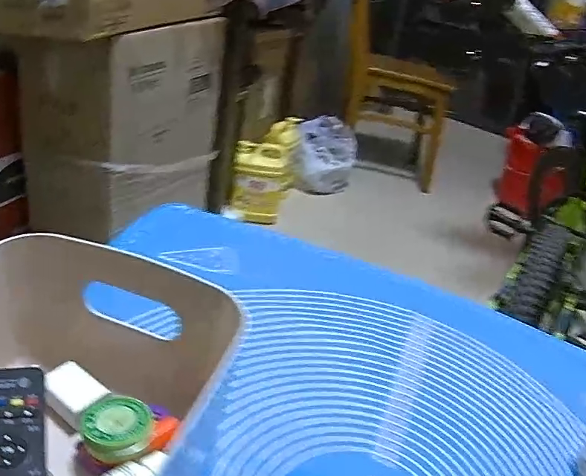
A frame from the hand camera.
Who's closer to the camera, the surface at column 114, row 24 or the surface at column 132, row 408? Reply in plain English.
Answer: The surface at column 132, row 408 is closer.
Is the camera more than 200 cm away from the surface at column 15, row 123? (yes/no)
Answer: no
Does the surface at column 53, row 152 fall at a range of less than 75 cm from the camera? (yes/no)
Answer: no
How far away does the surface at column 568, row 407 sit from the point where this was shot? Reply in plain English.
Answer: The surface at column 568, row 407 sits about 50.1 cm away.
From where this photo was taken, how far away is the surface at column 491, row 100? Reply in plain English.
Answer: The camera is 310.6 cm from the surface at column 491, row 100.
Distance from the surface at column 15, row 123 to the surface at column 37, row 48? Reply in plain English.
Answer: Roughly 19.9 cm in a straight line.
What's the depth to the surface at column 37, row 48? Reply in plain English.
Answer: About 95.8 cm from the camera.
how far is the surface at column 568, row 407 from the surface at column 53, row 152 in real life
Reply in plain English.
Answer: roughly 100.2 cm
